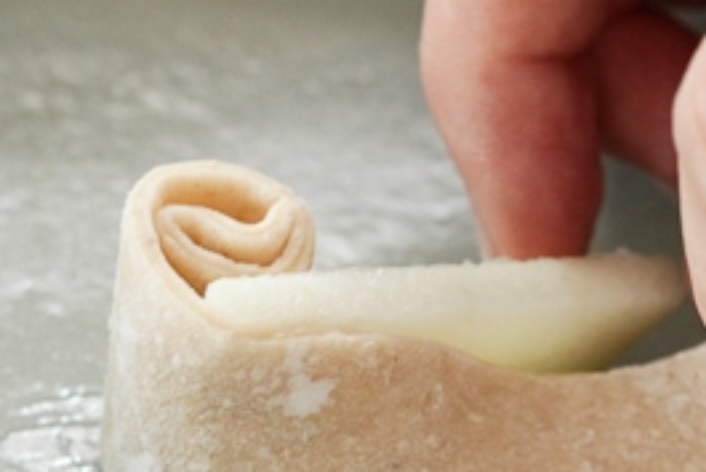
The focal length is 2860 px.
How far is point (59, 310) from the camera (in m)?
0.37
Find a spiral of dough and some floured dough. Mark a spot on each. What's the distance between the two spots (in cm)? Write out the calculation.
Spiral of dough: pixel (225, 222), depth ≈ 33.5 cm
Floured dough: pixel (422, 452), depth ≈ 32.7 cm
Gap in the image plane ≈ 3.5 cm
Depth gap = 33.5 − 32.7 = 0.8 cm
Distance = √(gap in the image plane² + depth gap²) = √(3.5² + 0.8²) = 3.6 cm
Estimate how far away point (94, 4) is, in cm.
41.8
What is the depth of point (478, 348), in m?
0.34
